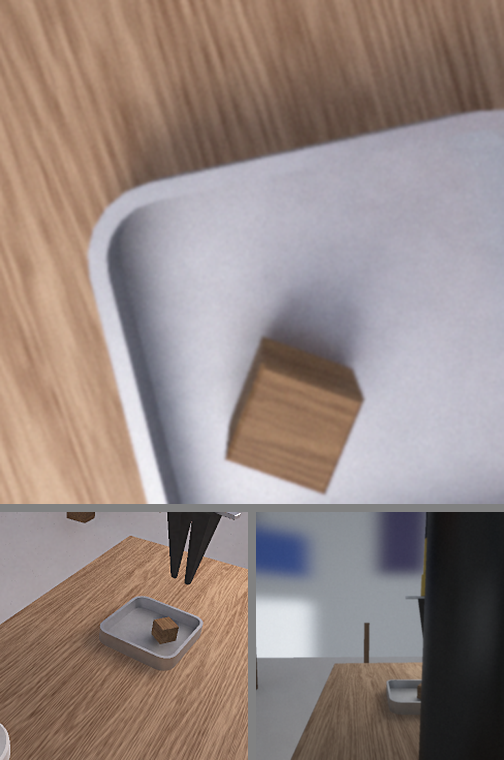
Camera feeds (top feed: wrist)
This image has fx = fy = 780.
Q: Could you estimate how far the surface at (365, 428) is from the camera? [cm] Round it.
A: 25
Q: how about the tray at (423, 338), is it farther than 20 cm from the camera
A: yes
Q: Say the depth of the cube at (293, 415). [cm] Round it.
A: 22
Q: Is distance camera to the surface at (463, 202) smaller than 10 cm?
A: no
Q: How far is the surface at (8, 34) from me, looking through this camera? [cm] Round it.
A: 24
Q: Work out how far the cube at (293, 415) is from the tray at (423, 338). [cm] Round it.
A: 5
